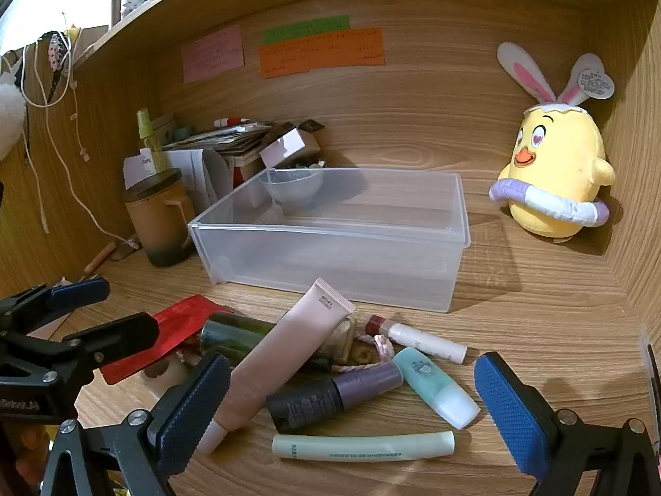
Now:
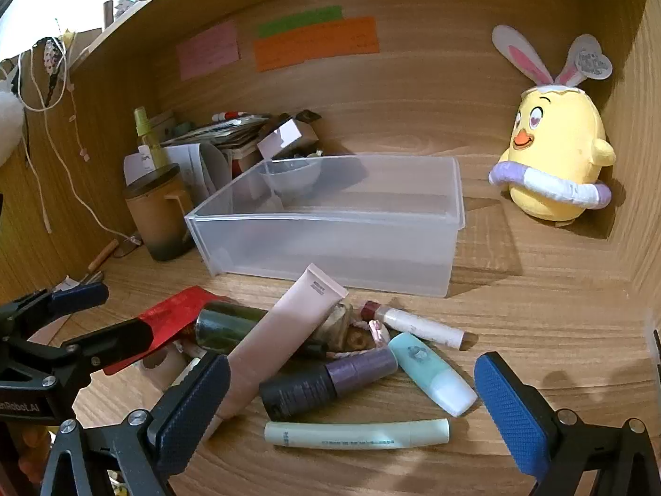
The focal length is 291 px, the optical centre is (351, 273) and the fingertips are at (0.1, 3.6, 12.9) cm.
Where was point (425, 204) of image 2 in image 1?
[427, 219]
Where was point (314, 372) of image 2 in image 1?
[321, 385]
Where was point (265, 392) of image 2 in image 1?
[273, 405]
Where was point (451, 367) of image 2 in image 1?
[454, 381]
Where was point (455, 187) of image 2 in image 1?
[458, 203]
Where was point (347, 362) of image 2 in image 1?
[354, 376]
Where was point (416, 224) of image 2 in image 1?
[423, 241]
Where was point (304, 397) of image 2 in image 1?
[312, 410]
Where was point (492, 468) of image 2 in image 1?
[495, 478]
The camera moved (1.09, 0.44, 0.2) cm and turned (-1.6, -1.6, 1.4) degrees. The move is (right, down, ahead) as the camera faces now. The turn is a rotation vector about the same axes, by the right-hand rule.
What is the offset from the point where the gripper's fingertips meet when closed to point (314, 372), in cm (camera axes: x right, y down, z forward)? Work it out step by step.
In image 1: (321, 385)
Lens distortion: small
Without the rotation = (321, 385) rotated by (1.6, 1.6, -1.4) degrees = (332, 376)
Shift in x = 332 - 314 = 18 px
Pixels from centre = 332 - 351 = -19 px
Depth = (focal length * move right - pixels from centre * move ahead) / shift = (291 * 1.09 - (-19) * 0.2) / 18 = (317.19 - (-3.8)) / 18 = 320.99 / 18 = 17.8 cm
Right of the camera ~ -2.4 cm
Down from the camera ~ 6.3 cm
Offset = (right, down, depth) - fingertips = (-2.4, 6.3, 17.8) - (0.1, 3.6, 12.9) = (-2.5, 2.7, 4.9) cm
Between the fingers? no
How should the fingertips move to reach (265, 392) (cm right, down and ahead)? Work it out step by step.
In image 1: (273, 405)
Lens distortion: large, but it mostly cancels out here
Without the rotation = (273, 405) rotated by (1.6, 1.6, -1.4) degrees = (286, 396)
Shift in x = 286 - 265 = 21 px
Pixels from centre = 286 - 351 = -65 px
Depth = (focal length * move right - pixels from centre * move ahead) / shift = (291 * 1.09 - (-65) * 0.2) / 21 = (317.19 - (-13)) / 21 = 330.19 / 21 = 15.7 cm
Right of the camera ~ -5.1 cm
Down from the camera ~ 7.0 cm
Offset = (right, down, depth) - fingertips = (-5.1, 7.0, 15.7) - (0.1, 3.6, 12.9) = (-5.2, 3.4, 2.8) cm
Between the fingers? no
